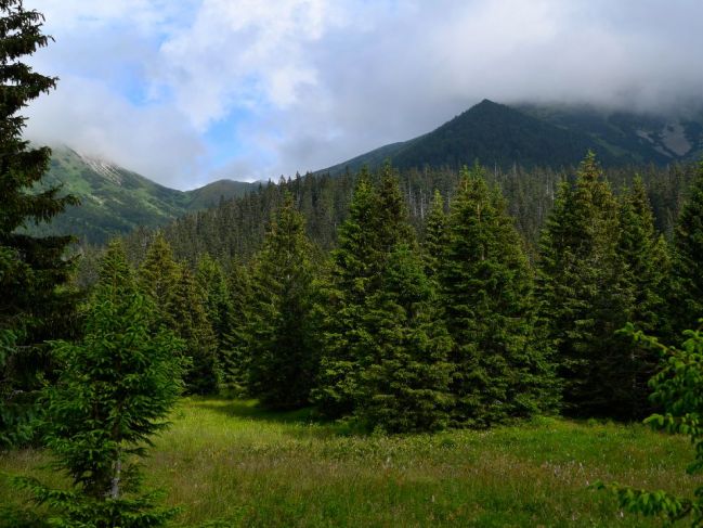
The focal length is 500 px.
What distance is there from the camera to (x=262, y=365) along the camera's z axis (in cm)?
3557

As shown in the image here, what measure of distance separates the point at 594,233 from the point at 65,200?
95.6 feet

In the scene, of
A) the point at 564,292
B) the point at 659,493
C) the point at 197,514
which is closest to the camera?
the point at 659,493

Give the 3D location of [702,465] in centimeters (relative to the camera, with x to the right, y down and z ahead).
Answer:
(260, 149, 368)

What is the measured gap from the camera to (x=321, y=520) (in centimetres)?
911

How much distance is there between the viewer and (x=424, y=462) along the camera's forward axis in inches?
543

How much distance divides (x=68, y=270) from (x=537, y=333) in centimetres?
2301

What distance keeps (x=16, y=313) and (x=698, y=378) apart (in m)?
12.9

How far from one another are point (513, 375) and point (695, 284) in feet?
37.1

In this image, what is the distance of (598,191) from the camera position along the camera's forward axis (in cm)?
3379

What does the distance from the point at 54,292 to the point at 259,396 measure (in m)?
26.3

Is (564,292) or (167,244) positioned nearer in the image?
(564,292)

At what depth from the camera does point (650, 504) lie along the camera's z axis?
3279 millimetres

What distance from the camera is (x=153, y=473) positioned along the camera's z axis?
1283 cm

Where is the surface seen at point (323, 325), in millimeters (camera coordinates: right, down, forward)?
(-1793, 3931, 31705)

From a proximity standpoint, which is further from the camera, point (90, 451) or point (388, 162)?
point (388, 162)

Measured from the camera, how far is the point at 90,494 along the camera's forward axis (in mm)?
5832

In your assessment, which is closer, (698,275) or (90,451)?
(90,451)

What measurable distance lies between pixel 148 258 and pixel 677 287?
145 feet

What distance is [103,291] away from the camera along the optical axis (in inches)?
255

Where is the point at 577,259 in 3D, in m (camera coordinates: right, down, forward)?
(13.74, -0.26, 30.19)

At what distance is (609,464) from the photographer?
12.9m

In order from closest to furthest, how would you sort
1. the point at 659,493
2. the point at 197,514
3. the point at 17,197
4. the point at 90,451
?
1. the point at 659,493
2. the point at 90,451
3. the point at 197,514
4. the point at 17,197
